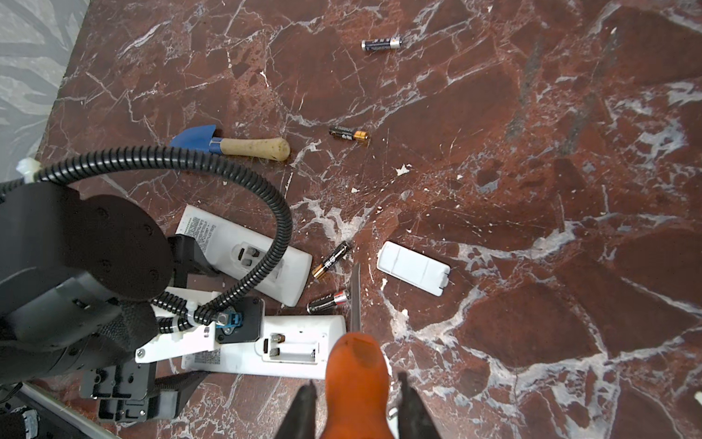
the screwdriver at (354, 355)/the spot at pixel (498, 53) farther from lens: spot at pixel (498, 53)
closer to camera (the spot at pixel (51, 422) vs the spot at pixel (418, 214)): spot at pixel (418, 214)
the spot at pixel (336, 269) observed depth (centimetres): 30.2
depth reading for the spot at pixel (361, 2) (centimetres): 36.3
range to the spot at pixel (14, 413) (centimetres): 40.1
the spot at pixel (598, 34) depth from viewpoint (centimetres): 25.7
